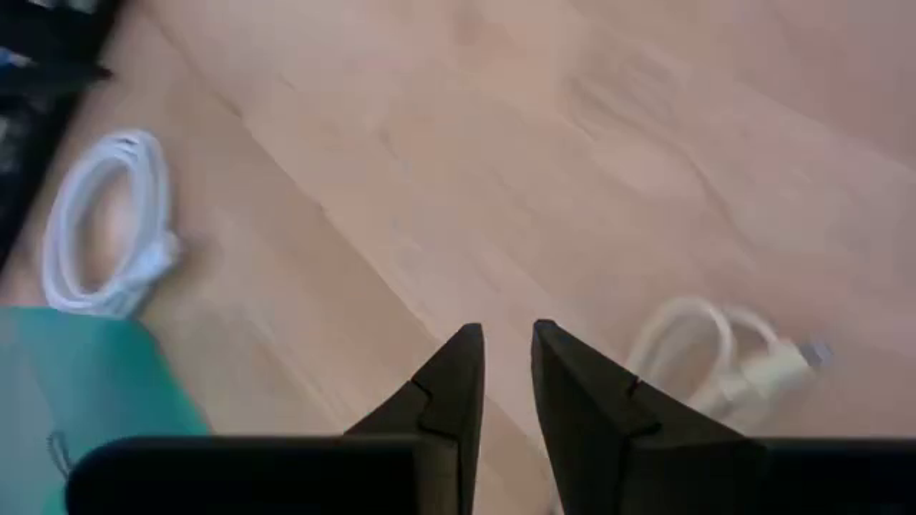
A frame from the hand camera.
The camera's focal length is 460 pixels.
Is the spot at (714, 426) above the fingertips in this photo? No
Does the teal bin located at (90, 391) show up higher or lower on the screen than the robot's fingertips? Lower
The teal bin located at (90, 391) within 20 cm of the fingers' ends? No
